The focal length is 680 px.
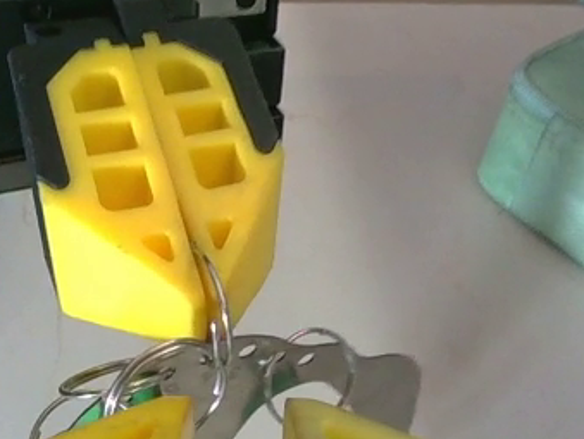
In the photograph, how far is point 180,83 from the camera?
0.148 metres

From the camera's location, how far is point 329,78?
0.589 metres

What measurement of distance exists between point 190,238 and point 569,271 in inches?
15.09

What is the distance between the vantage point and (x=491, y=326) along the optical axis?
0.416 meters

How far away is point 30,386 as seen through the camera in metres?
0.353

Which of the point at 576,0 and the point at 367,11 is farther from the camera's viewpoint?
the point at 576,0

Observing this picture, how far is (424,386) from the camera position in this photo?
1.250 ft

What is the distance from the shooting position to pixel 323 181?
492mm

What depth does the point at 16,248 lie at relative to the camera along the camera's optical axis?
1.368ft

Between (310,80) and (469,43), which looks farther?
(469,43)

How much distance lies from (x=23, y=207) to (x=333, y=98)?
10.46 inches

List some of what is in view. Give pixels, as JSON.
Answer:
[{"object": "keyring", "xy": [223, 350]}]

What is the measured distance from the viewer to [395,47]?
637 millimetres

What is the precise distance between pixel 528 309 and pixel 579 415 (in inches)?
2.78

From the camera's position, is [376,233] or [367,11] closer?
[376,233]

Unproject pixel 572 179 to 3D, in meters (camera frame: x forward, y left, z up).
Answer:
(0.433, -0.173, 0.025)

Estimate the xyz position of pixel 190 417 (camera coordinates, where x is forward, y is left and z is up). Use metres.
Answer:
(0.084, 0.013, -0.025)

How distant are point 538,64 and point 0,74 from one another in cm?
38.6
